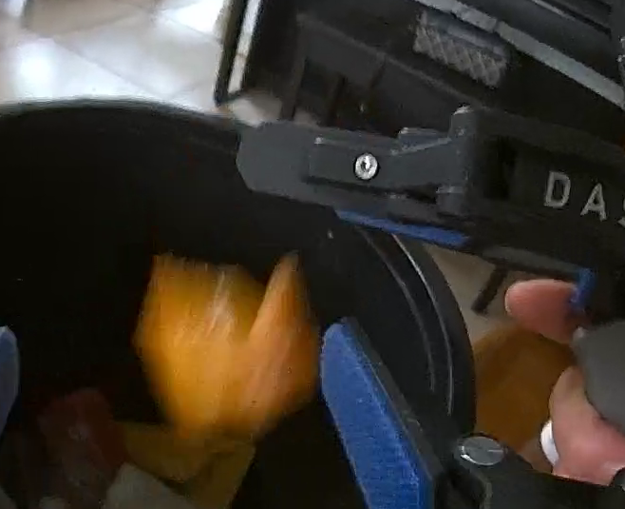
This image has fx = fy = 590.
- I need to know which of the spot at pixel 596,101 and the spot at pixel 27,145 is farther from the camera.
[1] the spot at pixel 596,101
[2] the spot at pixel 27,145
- 1
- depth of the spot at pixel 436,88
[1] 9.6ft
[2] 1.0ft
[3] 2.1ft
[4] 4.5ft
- 4
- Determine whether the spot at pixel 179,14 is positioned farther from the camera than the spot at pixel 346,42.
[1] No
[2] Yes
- 2
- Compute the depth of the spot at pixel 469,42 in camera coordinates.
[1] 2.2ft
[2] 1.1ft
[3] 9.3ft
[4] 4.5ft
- 4
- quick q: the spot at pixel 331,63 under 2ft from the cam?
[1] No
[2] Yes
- 1
